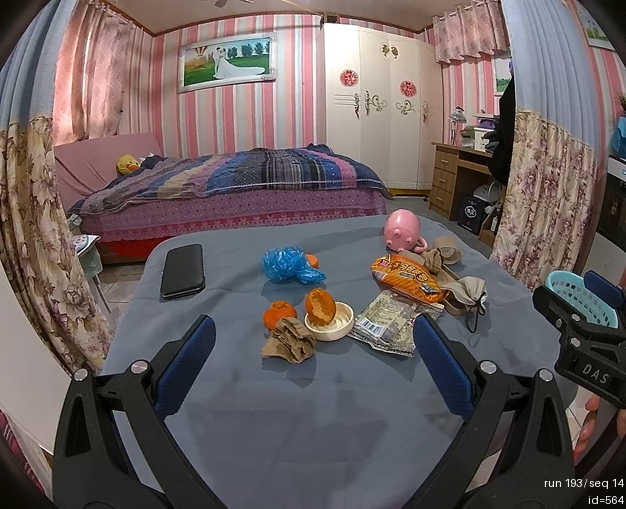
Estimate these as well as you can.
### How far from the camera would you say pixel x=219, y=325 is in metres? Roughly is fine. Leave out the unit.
0.30

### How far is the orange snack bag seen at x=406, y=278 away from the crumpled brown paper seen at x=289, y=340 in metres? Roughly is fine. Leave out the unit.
0.19

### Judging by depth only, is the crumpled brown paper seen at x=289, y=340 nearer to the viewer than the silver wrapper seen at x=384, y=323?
yes

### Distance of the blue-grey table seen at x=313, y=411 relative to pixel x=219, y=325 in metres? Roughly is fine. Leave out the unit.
0.17

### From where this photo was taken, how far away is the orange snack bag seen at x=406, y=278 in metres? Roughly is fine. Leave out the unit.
0.34

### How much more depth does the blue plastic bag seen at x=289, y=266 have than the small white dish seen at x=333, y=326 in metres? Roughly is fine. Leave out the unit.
0.07

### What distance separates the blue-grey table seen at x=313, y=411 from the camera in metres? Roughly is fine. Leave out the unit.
0.20

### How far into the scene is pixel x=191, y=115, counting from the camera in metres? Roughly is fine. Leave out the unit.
2.59

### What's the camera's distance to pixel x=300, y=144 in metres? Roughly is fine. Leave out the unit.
3.04

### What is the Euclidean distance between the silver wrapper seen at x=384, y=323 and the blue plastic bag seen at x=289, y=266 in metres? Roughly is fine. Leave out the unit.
0.16

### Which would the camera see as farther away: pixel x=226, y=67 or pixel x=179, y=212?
pixel x=226, y=67

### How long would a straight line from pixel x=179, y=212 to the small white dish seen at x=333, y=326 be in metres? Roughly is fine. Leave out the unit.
1.26

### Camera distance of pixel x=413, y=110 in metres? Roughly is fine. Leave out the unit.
2.43

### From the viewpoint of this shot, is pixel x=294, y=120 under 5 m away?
yes

